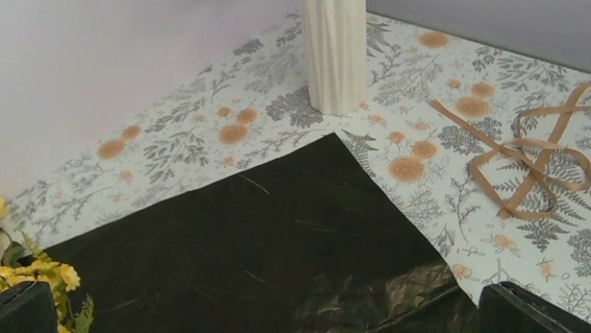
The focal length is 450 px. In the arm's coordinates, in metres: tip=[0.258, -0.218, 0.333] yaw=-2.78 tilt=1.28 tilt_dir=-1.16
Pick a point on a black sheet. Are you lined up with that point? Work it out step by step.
Black sheet: at (271, 287)
Going straight down, the gripper lands: below the image
Offset right in the image ≈ -0.047 m
Offset up in the image ≈ 0.193 m
Image right, in the arm's axes = (cos(yaw), sin(yaw)) = (cos(-2.78), sin(-2.78)) = (-0.935, -0.354)
Image up, in the arm's axes = (-sin(yaw), cos(yaw)) = (0.354, -0.935)
Move = offset right × image right + offset up × image up = -0.047 × (-0.935, -0.354) + 0.193 × (0.354, -0.935) = (0.112, -0.164) m
New position = tip + move = (0.258, -0.218) + (0.112, -0.164) = (0.370, -0.382) m
Length of the move = √(0.112² + (-0.164)²) = 0.199 m
Lined up (within 0.02 m)? 0.199 ≥ 0.02, so no
